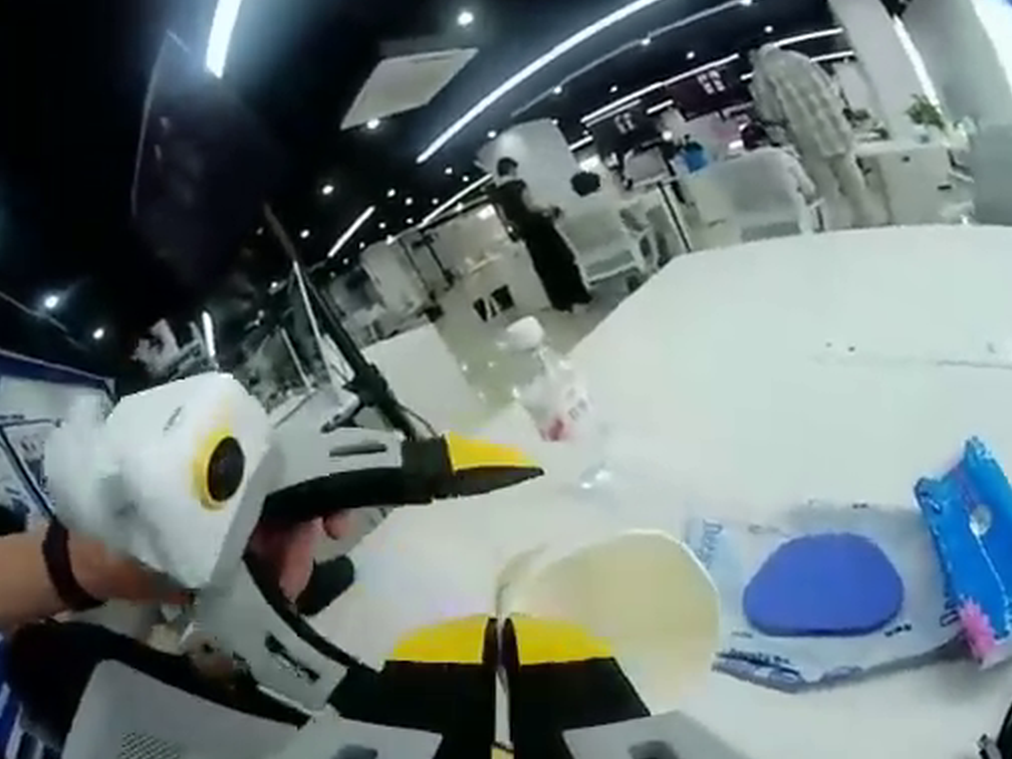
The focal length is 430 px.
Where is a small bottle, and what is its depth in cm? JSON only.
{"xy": [551, 388], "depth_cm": 37.2}
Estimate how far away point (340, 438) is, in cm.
18.4
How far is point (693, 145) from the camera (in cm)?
237.2
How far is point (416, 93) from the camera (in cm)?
245.4
